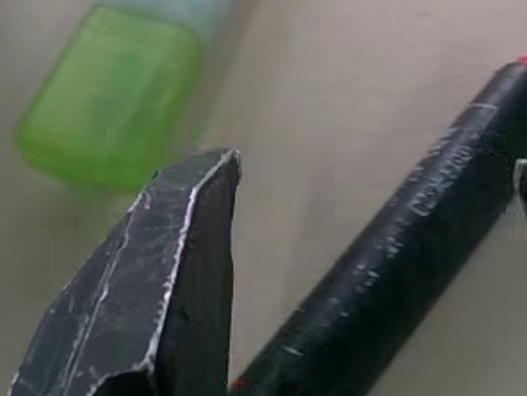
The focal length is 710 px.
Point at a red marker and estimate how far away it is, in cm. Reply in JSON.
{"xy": [397, 268], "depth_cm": 12.0}
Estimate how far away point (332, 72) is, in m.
0.147
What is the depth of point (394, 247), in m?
0.122
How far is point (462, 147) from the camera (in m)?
0.132
